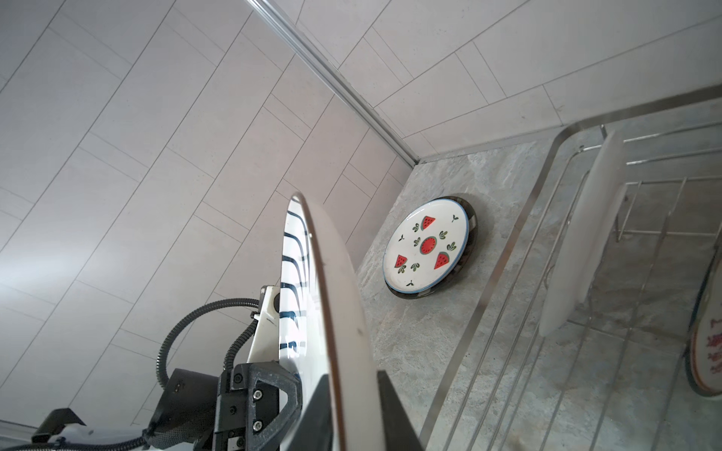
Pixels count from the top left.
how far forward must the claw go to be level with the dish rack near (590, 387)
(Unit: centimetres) About 10.2 cm
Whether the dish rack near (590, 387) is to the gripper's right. Yes
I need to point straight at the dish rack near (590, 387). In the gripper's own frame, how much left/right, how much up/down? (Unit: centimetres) Right 24.8 cm, then down 14.8 cm
